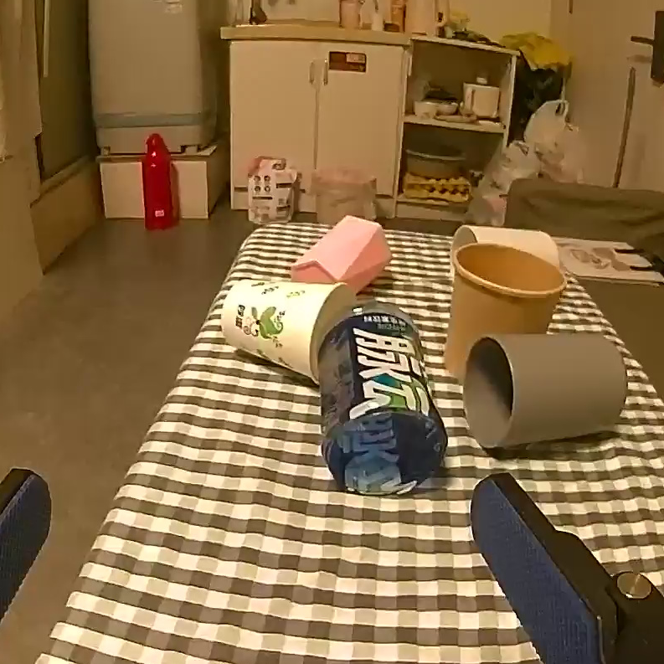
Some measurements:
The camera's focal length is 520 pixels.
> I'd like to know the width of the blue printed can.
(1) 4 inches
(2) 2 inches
(2) 2 inches
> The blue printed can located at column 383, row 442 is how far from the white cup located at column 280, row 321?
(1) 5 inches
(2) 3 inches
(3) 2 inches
(1) 5 inches
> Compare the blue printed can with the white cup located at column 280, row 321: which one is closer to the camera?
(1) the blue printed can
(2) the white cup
(1) the blue printed can
